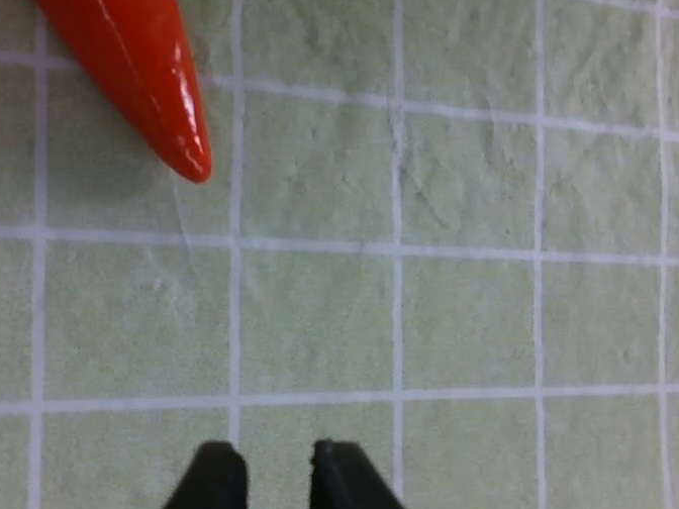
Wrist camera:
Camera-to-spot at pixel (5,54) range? Looks like 0.202 m.
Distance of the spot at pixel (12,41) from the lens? About 0.203 m.
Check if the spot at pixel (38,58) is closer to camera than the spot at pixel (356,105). Yep
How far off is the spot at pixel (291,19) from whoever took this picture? Estimated at 0.238 m.
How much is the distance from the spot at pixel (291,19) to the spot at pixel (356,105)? It's about 0.028 m.
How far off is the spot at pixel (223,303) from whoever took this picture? I'd estimate 0.223 m.
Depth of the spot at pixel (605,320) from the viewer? It's about 0.283 m away.
